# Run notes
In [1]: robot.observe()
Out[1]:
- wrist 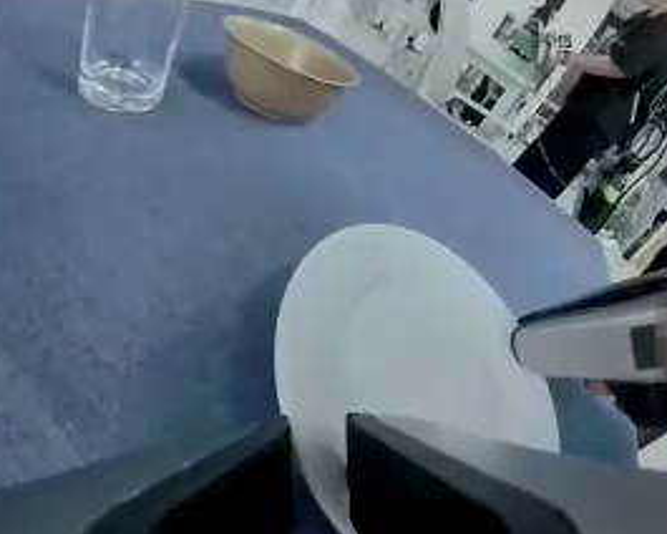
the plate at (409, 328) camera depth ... 160 millimetres
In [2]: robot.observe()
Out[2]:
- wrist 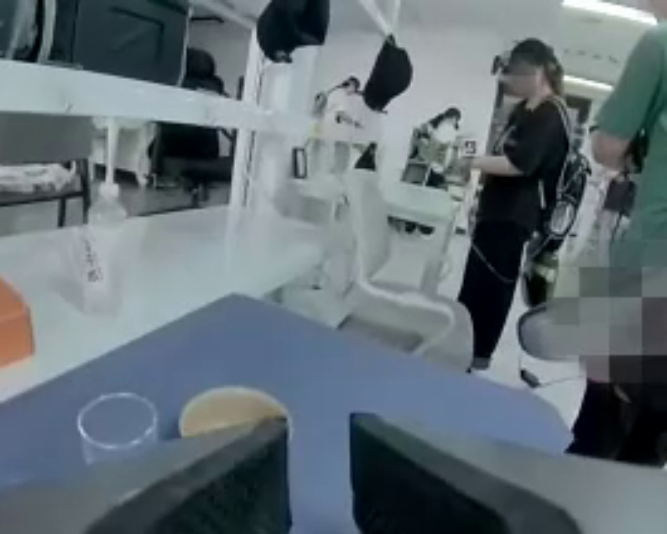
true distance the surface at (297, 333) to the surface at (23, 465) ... 453 millimetres
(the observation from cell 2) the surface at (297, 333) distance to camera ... 667 millimetres
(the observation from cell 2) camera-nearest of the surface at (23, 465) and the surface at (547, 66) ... the surface at (23, 465)
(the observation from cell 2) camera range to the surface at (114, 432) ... 268 millimetres
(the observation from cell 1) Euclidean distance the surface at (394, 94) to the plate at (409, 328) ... 429 millimetres
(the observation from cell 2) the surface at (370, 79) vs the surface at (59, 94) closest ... the surface at (59, 94)
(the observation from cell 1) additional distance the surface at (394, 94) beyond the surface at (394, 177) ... 188 millimetres
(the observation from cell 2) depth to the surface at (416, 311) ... 1158 millimetres
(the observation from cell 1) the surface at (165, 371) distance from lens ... 118 millimetres
